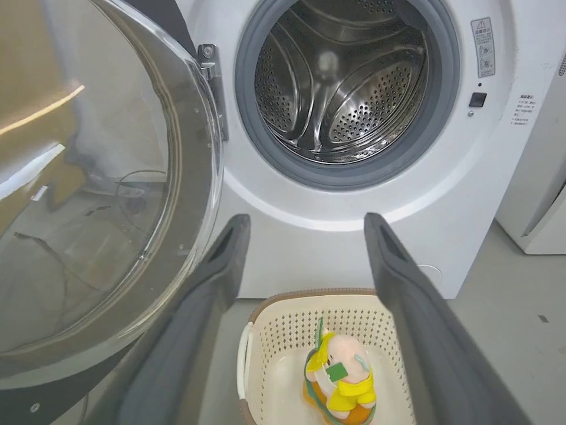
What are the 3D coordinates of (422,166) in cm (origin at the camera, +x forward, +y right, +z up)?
(48.2, 24.3, 8.1)

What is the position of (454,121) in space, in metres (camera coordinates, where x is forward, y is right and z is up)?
(0.434, 0.277, 0.147)

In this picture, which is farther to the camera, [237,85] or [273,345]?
[273,345]

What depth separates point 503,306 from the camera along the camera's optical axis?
2.138 ft

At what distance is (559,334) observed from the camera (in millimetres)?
578

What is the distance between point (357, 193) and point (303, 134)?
15.24 inches

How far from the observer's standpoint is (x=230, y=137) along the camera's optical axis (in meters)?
0.483

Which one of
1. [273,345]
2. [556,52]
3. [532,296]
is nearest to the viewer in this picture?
[556,52]

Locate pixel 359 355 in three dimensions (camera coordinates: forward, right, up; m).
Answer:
(0.419, 0.112, -0.212)

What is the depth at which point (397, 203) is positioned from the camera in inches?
20.63

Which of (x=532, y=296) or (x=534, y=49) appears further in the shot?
(x=532, y=296)

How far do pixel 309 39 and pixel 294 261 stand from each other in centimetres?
55.1

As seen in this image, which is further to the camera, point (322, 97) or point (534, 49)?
point (322, 97)

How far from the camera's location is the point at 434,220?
0.520m

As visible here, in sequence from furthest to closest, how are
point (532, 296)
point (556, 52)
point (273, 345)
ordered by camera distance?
point (532, 296)
point (273, 345)
point (556, 52)

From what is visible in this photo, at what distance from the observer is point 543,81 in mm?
367

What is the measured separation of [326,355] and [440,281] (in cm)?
33.1

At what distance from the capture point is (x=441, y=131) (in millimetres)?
447

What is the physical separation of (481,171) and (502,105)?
0.109m

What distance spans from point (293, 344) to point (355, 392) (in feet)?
0.603

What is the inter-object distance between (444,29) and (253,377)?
0.584m

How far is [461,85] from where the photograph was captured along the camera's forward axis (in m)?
0.404

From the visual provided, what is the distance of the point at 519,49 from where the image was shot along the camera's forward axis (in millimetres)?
351
